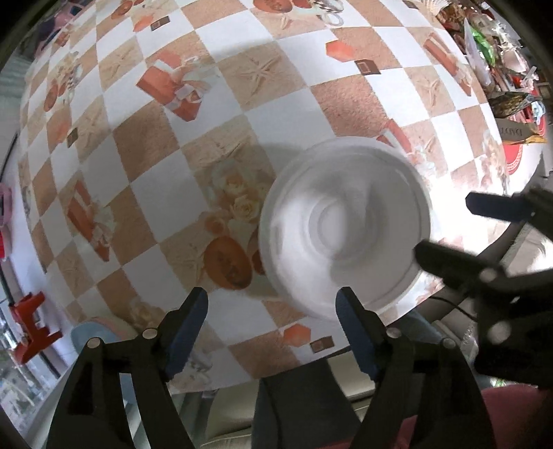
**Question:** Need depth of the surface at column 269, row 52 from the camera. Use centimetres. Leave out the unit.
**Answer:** 14.2

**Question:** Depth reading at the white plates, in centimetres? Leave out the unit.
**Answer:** 17.1

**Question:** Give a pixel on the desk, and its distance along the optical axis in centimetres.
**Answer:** column 242, row 114, 15.6 cm

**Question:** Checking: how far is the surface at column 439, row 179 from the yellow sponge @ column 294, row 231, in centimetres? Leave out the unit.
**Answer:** Not in the image

